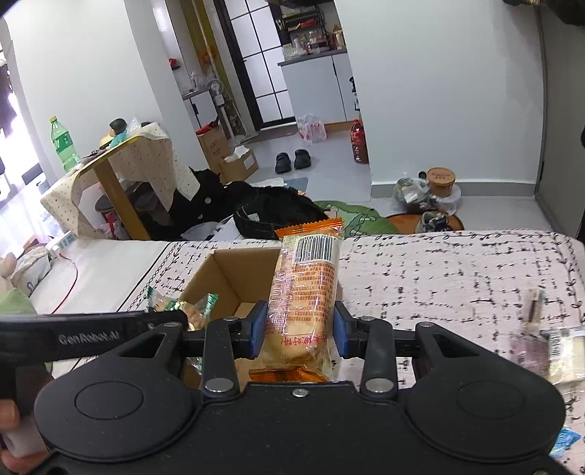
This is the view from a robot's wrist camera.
Along the camera's viewing axis, the orange-wrapped snack packet at column 305, row 289 is 0.4 ft out.
The camera is separated from pixel column 493, row 220 by 3.2 ft.
Pixel column 156, row 216 is at a depth of 4.8 ft.
Seen from the camera, pixel column 440, row 246 lies at a depth of 1.1 ft.
Ranking pixel column 280, row 58 and pixel column 249, row 102 by depth, the farther comes out as pixel column 249, row 102.
Pixel column 233, row 98 appears at a camera distance of 9.0 ft.
